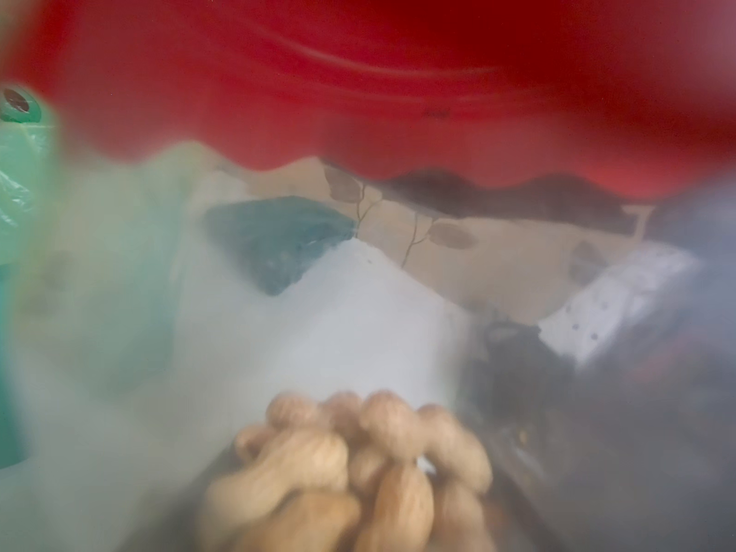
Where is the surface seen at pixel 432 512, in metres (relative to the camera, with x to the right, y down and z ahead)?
(0.018, 0.062, 0.086)

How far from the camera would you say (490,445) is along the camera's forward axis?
0.387 metres

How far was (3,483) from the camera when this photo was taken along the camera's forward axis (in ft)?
0.786

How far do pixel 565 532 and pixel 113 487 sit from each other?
0.420m

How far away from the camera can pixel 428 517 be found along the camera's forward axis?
0.277 feet

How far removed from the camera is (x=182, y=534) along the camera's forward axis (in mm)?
252

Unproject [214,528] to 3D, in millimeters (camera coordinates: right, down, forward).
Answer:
(-31, 48, 62)

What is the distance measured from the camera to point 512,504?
6.5 cm

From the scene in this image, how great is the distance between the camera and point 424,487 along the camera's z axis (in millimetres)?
88

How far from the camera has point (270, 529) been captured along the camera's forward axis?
0.257 feet

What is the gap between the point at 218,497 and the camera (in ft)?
0.224

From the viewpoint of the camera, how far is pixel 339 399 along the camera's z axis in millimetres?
113

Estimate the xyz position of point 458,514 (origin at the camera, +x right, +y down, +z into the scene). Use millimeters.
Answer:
(25, 62, 85)
